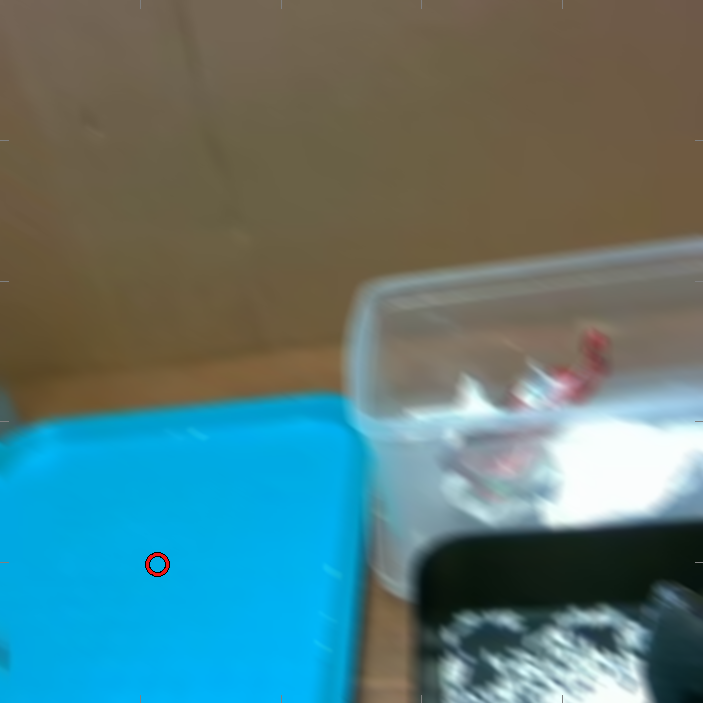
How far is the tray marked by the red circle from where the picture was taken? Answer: 38.9 cm.
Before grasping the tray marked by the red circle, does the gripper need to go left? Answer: Yep.
